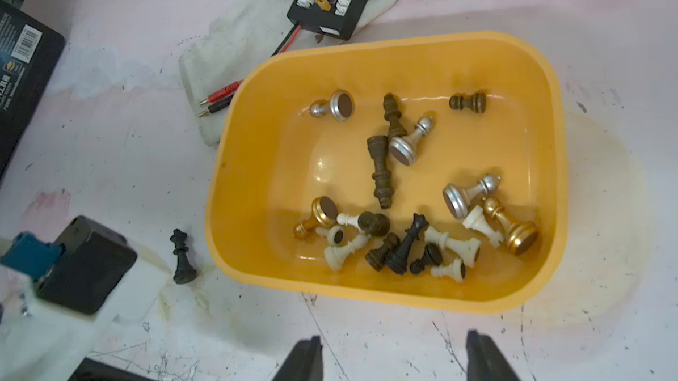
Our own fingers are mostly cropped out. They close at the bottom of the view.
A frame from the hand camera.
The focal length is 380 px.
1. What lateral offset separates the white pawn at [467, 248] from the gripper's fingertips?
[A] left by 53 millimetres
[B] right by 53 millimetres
B
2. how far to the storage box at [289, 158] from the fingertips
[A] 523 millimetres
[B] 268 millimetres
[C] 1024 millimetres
B
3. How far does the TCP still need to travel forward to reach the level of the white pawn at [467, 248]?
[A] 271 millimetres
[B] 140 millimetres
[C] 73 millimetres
B
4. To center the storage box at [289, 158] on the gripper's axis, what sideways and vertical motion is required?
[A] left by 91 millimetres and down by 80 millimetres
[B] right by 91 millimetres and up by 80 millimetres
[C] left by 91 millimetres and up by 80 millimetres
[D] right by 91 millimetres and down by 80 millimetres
A
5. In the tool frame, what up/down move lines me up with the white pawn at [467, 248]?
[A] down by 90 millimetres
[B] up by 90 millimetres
A
